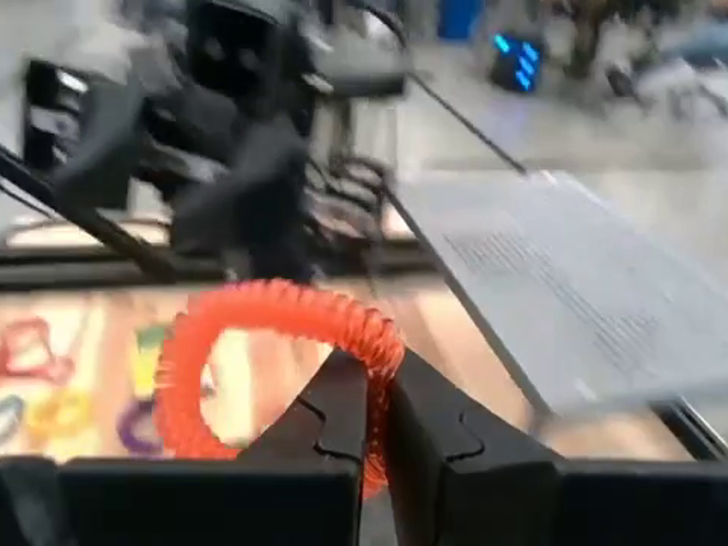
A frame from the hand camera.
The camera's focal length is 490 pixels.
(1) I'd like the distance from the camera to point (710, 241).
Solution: The range from the camera to point (710, 241) is 2.76 metres.
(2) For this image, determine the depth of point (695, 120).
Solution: Point (695, 120) sits 4.30 metres from the camera.
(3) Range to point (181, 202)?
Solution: Point (181, 202) is at a depth of 0.17 metres.
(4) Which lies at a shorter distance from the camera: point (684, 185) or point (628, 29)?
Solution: Between point (684, 185) and point (628, 29), the one closer to the camera is point (684, 185).
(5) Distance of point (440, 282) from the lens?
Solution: The range from the camera to point (440, 282) is 0.67 metres.
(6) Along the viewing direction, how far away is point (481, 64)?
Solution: From the lens, point (481, 64) is about 5.09 metres away.
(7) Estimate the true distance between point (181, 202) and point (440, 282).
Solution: The 3D distance between point (181, 202) and point (440, 282) comes to 0.52 metres.
